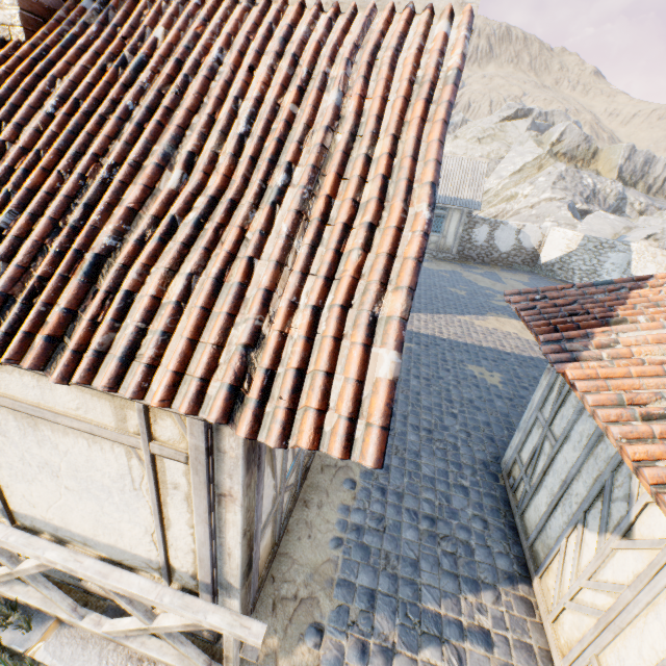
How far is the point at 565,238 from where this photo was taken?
21766 mm

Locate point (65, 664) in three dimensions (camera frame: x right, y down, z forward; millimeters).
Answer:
(-2433, 3009, 3023)

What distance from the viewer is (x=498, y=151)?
4362 cm

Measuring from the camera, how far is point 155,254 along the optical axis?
7.88 ft

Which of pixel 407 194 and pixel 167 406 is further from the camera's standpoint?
pixel 407 194

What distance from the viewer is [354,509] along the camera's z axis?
4875mm

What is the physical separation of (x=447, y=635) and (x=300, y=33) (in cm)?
639

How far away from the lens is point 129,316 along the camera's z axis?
226cm

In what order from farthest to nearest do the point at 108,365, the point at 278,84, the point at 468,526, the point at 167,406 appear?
the point at 468,526 > the point at 278,84 > the point at 108,365 > the point at 167,406

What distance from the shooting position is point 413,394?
7723 mm

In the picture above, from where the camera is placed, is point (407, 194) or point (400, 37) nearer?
point (407, 194)

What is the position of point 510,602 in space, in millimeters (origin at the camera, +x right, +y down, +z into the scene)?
(2150, 3260, 4035)

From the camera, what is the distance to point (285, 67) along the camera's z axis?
3.01m

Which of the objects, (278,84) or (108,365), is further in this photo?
(278,84)

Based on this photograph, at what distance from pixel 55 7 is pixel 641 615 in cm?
820

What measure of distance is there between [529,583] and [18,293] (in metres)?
6.20

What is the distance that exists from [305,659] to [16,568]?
9.41ft

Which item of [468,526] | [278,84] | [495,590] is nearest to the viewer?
[278,84]

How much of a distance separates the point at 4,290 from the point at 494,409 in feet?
27.1

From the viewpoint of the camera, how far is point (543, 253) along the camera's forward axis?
23.1 metres

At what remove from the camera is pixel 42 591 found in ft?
10.3

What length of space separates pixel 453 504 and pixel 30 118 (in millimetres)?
6917

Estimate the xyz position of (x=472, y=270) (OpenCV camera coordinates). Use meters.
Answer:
(8.85, -3.98, 21.05)
